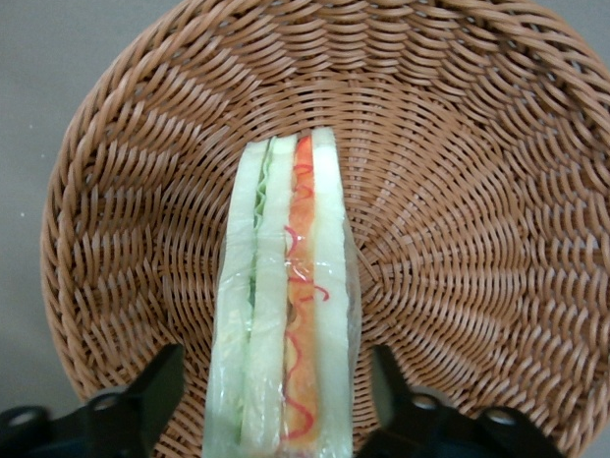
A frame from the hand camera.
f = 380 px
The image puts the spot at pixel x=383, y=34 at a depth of 18.0 cm.
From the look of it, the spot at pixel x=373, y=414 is 23.6 cm from the camera.
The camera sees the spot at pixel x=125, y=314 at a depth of 21.3 cm.
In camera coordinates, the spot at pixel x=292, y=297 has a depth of 13.8 cm.
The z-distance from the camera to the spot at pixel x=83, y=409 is 10.7 cm.
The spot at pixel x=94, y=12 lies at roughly 21.3 cm from the camera.
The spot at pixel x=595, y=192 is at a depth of 17.9 cm.
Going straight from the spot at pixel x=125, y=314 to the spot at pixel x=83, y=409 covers 11.2 cm.
